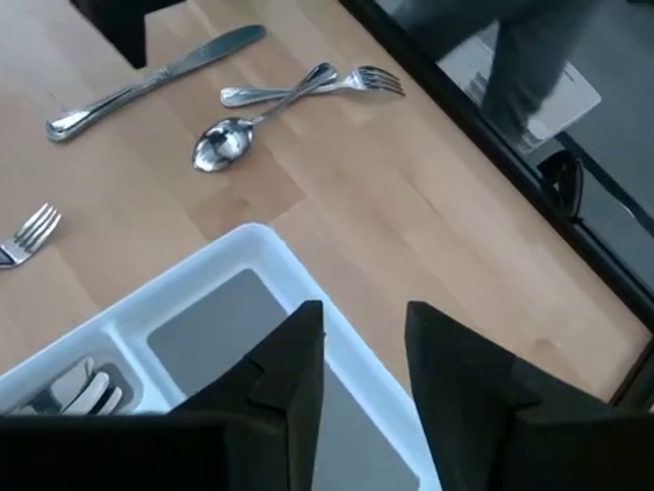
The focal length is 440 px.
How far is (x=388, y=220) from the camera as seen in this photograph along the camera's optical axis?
407 millimetres

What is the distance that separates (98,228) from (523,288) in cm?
37.3

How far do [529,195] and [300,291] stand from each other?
274mm

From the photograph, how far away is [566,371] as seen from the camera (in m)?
0.394

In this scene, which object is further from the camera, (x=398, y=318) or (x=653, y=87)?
(x=653, y=87)

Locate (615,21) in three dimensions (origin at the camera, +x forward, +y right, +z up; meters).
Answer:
(2.122, 1.402, 1.090)

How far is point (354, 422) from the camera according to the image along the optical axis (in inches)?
12.98

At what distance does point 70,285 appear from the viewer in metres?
0.320

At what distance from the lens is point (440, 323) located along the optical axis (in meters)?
0.091

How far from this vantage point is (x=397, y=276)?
38.8 cm

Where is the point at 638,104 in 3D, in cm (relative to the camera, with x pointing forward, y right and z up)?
(192.2, 137.1, 62.1)

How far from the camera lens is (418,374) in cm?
9.5

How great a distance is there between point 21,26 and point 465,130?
16.94 inches

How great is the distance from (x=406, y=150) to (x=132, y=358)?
308mm

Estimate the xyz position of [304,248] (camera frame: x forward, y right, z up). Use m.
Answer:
(0.376, -0.019, -0.003)

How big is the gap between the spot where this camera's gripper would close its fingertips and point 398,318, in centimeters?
27.2

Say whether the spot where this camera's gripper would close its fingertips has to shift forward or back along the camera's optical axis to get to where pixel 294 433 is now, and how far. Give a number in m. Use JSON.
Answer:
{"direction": "back", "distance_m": 0.045}

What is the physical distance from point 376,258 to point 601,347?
232 millimetres

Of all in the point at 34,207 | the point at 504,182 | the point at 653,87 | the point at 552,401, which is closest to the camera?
the point at 552,401

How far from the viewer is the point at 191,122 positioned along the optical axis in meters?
0.394

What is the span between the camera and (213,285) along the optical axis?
0.339 metres

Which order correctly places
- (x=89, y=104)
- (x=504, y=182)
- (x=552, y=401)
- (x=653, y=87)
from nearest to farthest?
(x=552, y=401), (x=89, y=104), (x=504, y=182), (x=653, y=87)

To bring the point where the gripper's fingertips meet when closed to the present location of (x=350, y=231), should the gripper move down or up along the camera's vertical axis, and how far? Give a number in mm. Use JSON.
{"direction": "up", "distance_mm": 31}

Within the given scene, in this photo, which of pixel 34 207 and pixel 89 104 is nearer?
pixel 34 207

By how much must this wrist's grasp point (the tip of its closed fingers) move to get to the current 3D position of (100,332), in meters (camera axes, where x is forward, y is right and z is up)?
(0.164, -0.152, -0.035)

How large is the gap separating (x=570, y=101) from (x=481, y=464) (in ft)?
5.326
